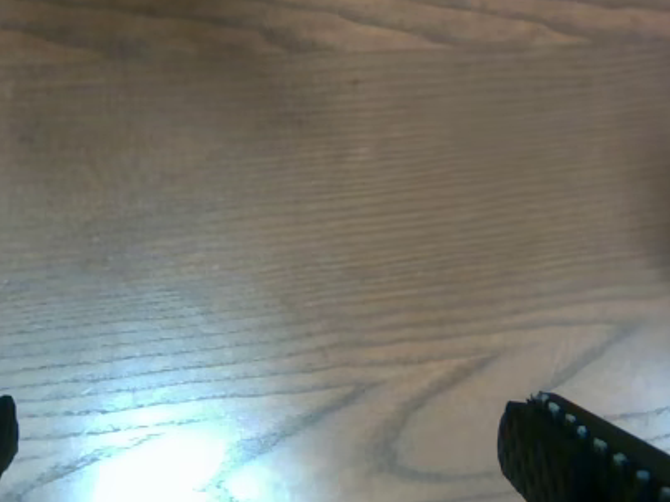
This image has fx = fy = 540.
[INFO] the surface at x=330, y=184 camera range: 11.2 inches
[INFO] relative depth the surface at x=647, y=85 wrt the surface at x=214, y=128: 4.4 inches
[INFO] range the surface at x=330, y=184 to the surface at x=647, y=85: 9.1 inches
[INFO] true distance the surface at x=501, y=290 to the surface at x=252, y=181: 6.5 inches
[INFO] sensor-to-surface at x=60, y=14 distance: 8.9 inches
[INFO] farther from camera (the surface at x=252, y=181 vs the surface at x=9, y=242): the surface at x=252, y=181
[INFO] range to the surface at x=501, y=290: 13.1 inches
